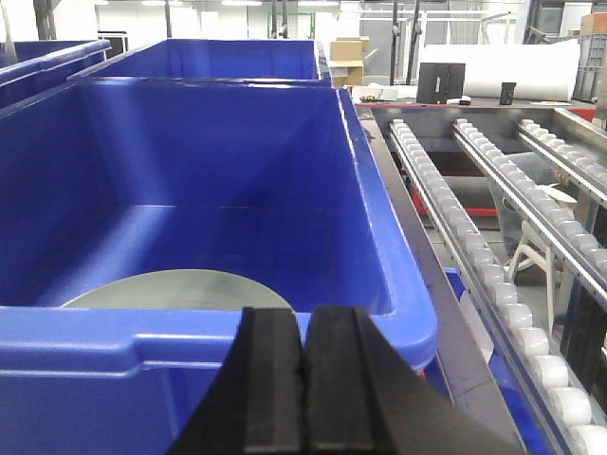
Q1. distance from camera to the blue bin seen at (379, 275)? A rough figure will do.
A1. The camera is 0.23 m from the blue bin seen at (379, 275).

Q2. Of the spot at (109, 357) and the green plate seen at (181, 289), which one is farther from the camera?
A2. The green plate seen at (181, 289), it's more distant.

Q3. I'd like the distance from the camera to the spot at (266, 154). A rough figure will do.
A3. The spot at (266, 154) sits about 0.62 m away.

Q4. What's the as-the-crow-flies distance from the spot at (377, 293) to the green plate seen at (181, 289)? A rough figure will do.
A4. The distance is about 0.26 m.

